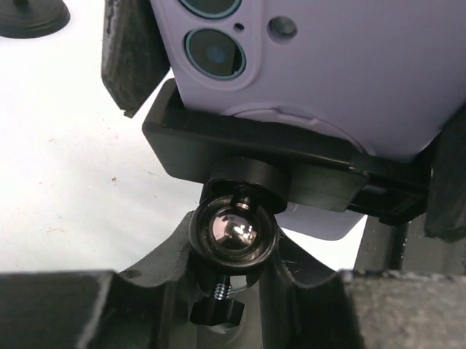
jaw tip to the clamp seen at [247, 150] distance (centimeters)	6.5
